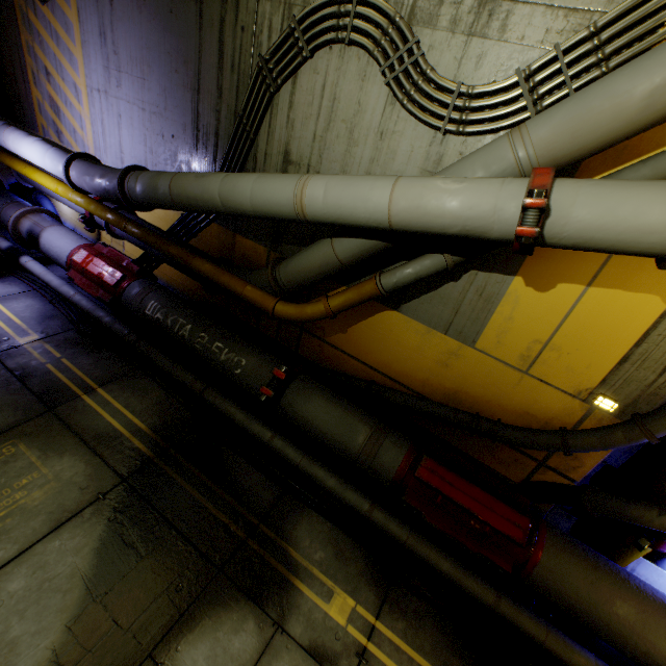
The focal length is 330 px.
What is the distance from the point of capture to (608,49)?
273 centimetres

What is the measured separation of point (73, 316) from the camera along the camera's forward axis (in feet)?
18.7

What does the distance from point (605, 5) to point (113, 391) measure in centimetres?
669

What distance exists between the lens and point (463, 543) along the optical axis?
365 cm

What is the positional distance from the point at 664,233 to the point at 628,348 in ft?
5.88

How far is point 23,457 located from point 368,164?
5.22 meters

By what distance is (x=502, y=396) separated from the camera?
4.31 m

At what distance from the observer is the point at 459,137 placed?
3.54 metres

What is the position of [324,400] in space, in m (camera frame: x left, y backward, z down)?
(0.12, -4.53, 0.91)

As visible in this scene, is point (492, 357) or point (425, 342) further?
point (425, 342)

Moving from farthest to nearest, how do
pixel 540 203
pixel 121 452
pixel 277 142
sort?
pixel 277 142, pixel 121 452, pixel 540 203

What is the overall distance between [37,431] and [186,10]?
5861 millimetres

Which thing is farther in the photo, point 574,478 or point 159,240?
point 159,240

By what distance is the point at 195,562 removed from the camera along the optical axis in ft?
10.8

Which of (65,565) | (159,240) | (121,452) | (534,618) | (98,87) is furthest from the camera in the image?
(98,87)

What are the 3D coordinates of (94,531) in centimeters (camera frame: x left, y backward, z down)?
(237, -331, 197)

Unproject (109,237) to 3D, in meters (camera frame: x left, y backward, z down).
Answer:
(5.07, -7.56, -2.16)

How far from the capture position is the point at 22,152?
5789 mm

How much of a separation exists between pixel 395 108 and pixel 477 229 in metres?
2.02

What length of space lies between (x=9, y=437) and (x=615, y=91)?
6.62 meters

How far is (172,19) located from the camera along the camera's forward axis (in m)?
4.76

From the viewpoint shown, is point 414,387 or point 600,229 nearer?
point 600,229

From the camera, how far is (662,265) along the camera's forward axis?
2.34m
